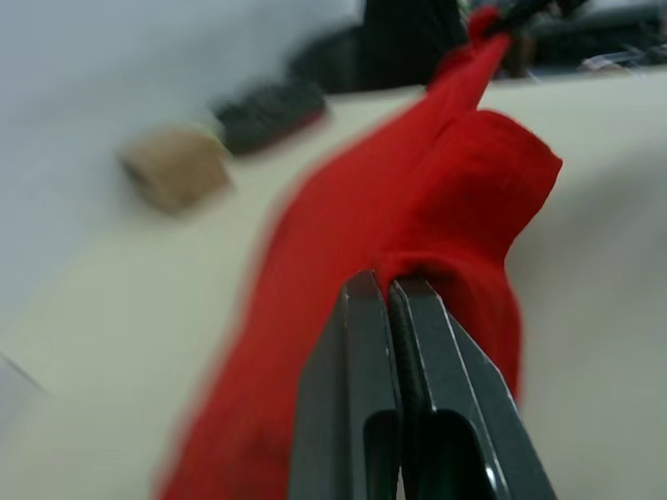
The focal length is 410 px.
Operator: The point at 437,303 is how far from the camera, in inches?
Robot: It's roughly 2.9 in from the lens.
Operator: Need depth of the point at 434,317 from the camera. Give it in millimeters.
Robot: Its depth is about 72 mm.
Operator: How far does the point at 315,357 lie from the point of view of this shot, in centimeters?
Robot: Estimated at 6.9 cm.
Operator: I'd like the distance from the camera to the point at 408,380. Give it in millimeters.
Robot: Looks like 64 mm.
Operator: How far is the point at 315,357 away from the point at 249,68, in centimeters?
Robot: About 85.1 cm apart.
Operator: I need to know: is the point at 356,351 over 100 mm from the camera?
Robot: nope
